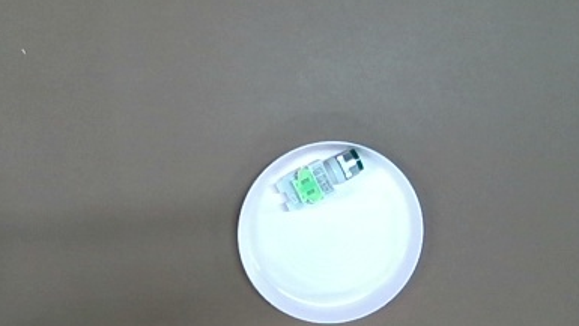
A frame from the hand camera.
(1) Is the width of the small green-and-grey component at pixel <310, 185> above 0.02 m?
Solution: Yes
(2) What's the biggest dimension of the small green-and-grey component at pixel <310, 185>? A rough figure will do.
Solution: close to 0.08 m
